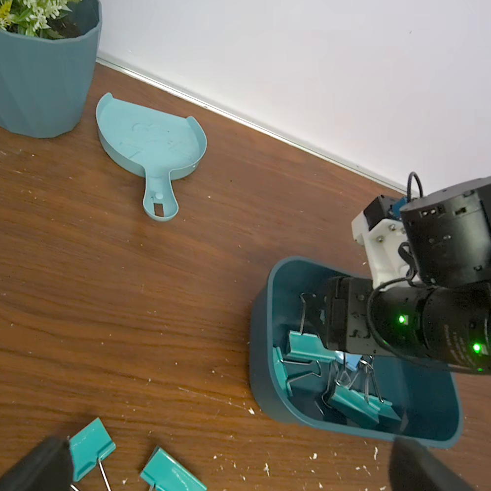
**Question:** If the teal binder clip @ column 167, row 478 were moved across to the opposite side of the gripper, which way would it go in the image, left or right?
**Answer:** right

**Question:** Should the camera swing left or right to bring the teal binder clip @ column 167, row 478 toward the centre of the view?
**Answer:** left

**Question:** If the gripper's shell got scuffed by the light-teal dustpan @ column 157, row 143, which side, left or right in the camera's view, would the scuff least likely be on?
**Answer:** right

